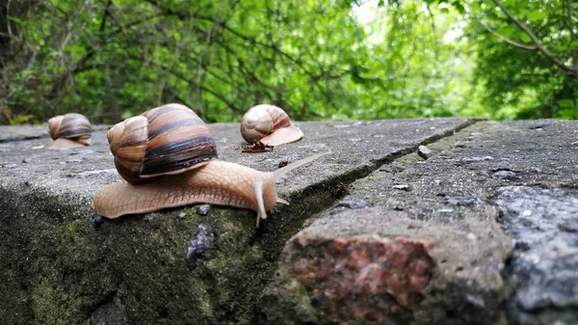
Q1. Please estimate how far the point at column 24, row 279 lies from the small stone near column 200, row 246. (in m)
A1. 0.100

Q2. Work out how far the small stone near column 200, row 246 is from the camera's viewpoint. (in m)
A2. 0.234

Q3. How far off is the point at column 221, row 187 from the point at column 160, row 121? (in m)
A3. 0.045

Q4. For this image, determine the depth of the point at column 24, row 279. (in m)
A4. 0.283

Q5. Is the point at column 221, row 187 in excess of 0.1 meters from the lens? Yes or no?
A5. Yes.

